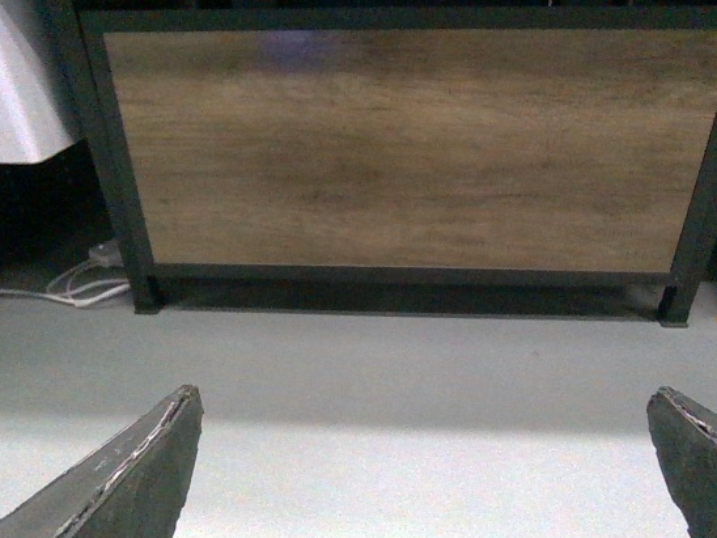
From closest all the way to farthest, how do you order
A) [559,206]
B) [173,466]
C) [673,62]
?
1. [173,466]
2. [673,62]
3. [559,206]

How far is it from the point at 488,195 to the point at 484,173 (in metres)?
0.040

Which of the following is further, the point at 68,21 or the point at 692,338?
the point at 692,338

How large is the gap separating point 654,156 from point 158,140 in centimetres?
80.1

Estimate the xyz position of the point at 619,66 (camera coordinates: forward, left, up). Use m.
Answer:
(0.756, -0.383, 0.298)

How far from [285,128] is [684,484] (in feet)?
2.686

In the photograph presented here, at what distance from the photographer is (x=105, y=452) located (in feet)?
0.258

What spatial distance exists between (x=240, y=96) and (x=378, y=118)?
21.8cm

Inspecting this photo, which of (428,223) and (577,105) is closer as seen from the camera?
(577,105)

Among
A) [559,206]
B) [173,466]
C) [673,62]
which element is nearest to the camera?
[173,466]

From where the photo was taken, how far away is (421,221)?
0.901 metres

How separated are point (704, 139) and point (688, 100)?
73 millimetres

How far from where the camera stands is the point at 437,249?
36.41 inches

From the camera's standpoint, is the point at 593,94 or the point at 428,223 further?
the point at 428,223

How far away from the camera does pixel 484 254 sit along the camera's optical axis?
923 mm

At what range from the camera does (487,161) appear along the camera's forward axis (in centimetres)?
83.9

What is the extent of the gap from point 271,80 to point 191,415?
2.583 feet

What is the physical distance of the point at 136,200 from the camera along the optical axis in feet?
3.097

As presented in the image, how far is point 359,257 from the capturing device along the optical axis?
94.7cm

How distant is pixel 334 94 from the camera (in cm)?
81.0

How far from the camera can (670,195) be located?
2.760 ft

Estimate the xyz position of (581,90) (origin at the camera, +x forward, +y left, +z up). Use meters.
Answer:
(0.776, -0.335, 0.267)

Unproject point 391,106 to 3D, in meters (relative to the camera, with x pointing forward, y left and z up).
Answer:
(0.811, -0.052, 0.250)
